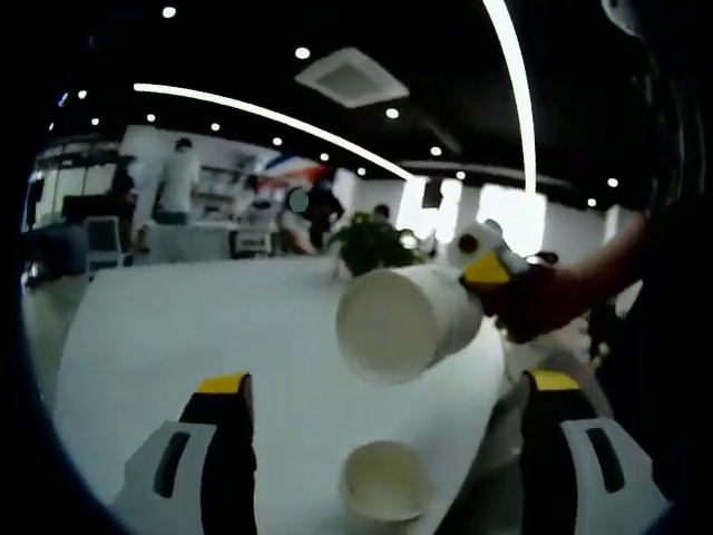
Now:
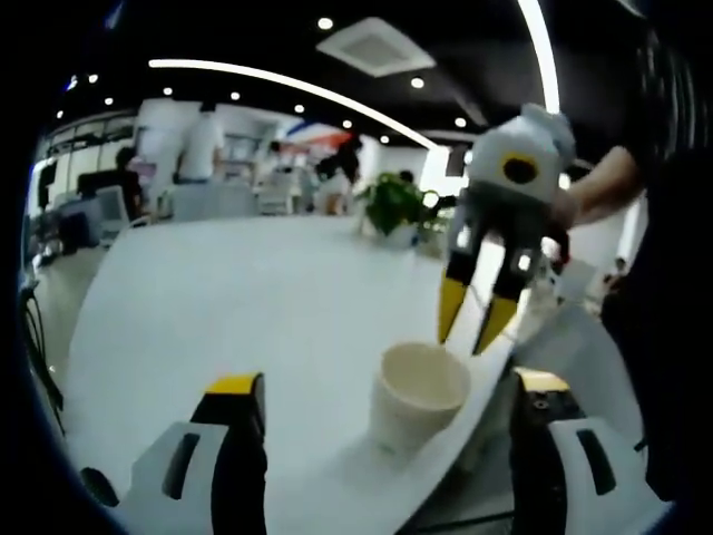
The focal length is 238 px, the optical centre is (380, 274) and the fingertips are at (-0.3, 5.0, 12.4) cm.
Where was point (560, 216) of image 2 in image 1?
[554, 288]
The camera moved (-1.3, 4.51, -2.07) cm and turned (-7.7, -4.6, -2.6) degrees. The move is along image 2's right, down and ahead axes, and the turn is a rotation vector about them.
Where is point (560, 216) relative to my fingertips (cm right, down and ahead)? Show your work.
In image 1: (554, 288)
Lens distortion: too large to triangulate
Depth by eye ≈ 19.5 cm
Right of the camera ≈ 19.3 cm
Down from the camera ≈ -6.2 cm
Offset = (right, down, depth) - fingertips = (19.3, -6.2, 19.5) - (-0.3, 5.0, 12.4) = (19.6, -11.2, 7.1) cm
Is that point where the fingertips would close? no
